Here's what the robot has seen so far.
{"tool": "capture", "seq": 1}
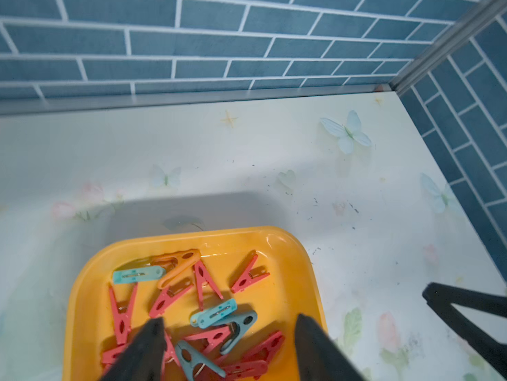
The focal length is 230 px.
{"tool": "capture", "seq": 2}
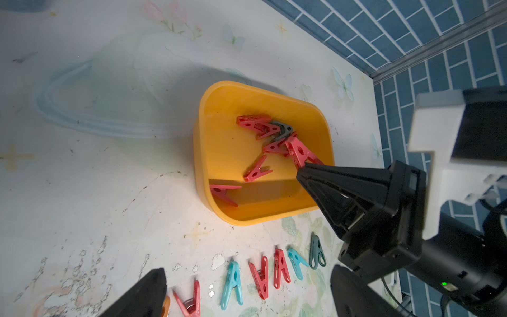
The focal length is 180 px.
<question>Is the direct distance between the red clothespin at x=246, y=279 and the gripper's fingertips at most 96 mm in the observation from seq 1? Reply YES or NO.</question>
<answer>NO.</answer>
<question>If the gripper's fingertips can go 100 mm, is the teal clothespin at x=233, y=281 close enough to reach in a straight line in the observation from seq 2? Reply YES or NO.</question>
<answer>NO.</answer>
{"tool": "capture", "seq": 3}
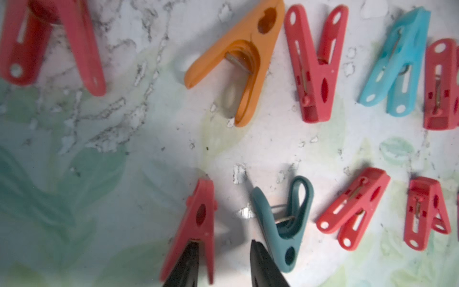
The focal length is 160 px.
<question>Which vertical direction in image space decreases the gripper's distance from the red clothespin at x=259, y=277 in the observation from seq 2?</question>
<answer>down</answer>
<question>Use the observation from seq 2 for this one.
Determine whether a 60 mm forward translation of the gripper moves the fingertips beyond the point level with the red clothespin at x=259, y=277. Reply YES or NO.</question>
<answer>NO.</answer>
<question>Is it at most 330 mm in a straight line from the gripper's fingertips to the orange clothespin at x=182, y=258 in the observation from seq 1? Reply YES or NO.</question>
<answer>YES.</answer>
